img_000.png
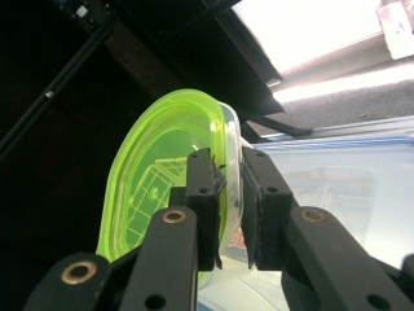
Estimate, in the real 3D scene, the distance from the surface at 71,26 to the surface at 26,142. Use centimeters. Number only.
49.8

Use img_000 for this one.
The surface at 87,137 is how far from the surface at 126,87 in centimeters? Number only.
30.4

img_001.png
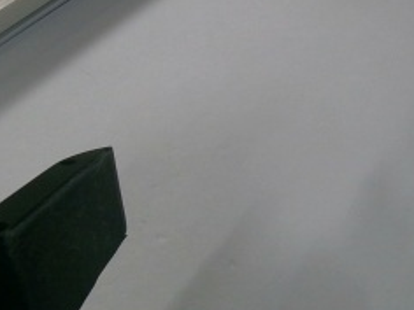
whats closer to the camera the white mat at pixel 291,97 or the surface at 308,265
surface at 308,265

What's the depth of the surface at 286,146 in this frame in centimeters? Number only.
15.2

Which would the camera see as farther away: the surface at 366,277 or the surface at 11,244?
surface at 366,277

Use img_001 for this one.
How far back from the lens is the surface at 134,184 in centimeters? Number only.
15.7

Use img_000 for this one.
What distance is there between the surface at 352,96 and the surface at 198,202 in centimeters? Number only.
164.2

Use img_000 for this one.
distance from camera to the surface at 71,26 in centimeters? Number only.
112.1

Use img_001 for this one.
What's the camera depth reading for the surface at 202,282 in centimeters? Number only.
12.9

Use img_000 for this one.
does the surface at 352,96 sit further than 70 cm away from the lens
Yes

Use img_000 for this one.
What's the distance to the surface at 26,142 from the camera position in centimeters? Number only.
101.5

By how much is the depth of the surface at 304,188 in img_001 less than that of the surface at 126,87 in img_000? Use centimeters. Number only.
116.8

